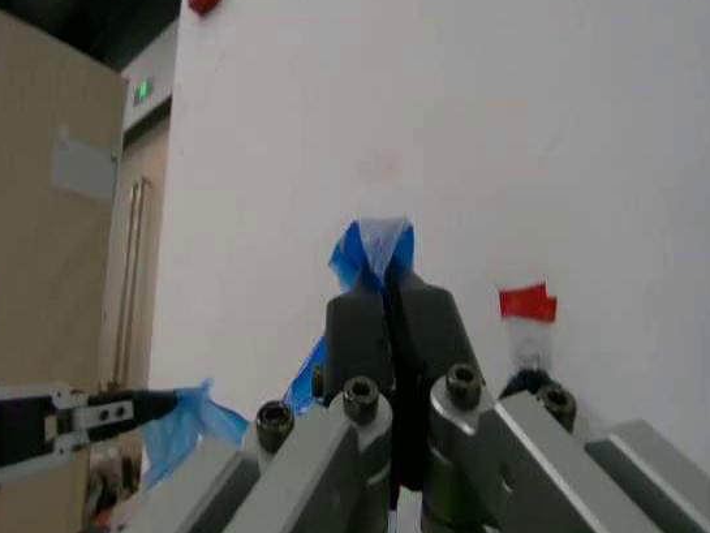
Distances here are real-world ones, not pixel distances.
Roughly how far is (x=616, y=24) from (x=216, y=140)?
0.769m

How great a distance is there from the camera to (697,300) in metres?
0.402

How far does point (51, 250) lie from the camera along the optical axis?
1864 millimetres

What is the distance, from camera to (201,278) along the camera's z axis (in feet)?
2.910

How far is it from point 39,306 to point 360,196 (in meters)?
1.825

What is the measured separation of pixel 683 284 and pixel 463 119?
0.950ft

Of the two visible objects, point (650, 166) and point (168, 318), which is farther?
point (168, 318)

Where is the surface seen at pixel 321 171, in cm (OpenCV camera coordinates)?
(-6.0, -12.3, 73.1)

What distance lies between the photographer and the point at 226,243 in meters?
0.859

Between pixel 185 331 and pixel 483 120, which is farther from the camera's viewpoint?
pixel 185 331

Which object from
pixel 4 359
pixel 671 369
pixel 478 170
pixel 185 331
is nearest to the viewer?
pixel 671 369

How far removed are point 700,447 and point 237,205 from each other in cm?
75.5

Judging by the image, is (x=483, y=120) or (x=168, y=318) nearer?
(x=483, y=120)

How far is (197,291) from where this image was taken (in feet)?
2.910

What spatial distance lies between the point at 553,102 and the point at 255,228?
52.6cm

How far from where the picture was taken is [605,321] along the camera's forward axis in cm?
44.3

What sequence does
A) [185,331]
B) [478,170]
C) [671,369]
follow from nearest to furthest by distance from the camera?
[671,369]
[478,170]
[185,331]

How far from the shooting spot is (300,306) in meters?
0.706

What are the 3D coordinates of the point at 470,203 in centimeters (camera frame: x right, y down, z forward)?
(14.9, -6.0, 55.6)

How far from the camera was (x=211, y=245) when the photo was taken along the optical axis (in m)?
0.886

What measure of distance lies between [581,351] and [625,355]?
0.128 ft

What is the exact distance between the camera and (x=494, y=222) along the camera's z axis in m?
0.533

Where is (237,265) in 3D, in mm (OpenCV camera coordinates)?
(-232, -2, 823)
